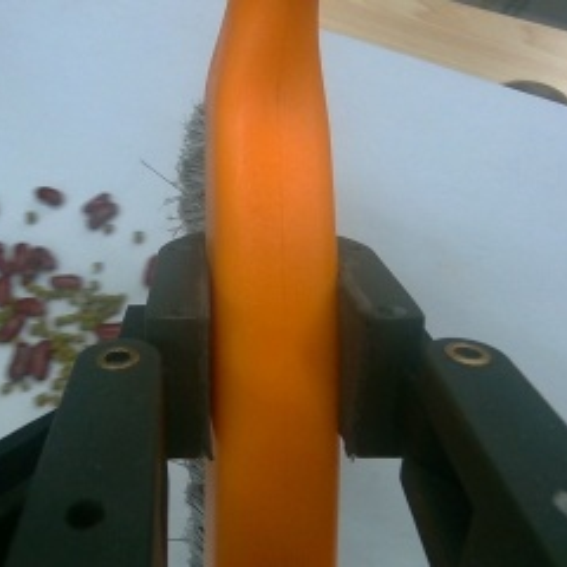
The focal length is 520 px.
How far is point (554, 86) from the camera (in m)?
0.306
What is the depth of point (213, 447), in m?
0.082
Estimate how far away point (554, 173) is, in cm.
25.5
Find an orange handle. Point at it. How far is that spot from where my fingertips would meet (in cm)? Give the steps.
Where the fingertips would meet: at (264, 313), depth ≈ 11.2 cm
Orange handle: at (270, 218), depth ≈ 7.3 cm
Forward = object depth − fingertip depth = 7.3 − 11.2 = -3.9 cm
Right of the fingertips ≈ -0.2 cm
Down from the fingertips ≈ -1.6 cm
Straight-line distance = √(forward² + right² + down²) = √((-3.9)² + (-0.2)² + (-1.6)²) = 4.2 cm
